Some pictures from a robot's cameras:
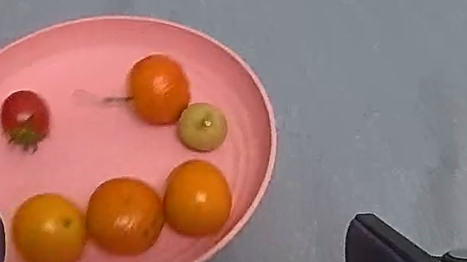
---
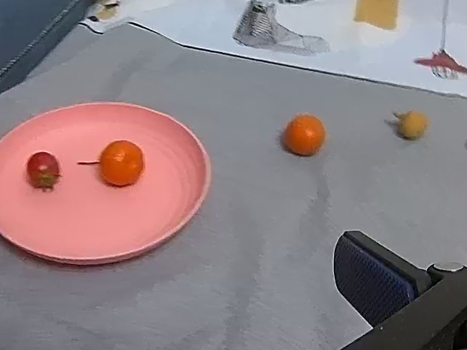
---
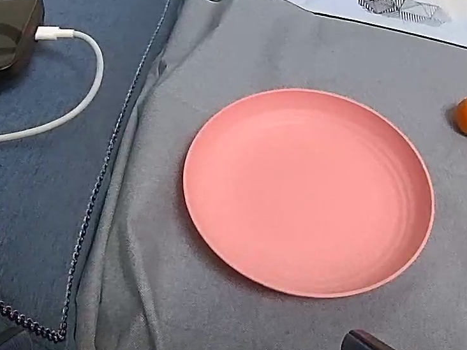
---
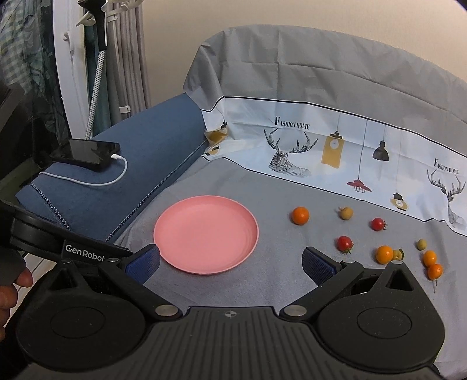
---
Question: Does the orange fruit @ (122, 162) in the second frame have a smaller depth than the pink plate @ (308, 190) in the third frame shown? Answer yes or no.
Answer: no

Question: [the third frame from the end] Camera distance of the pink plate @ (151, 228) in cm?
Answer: 42.6 cm

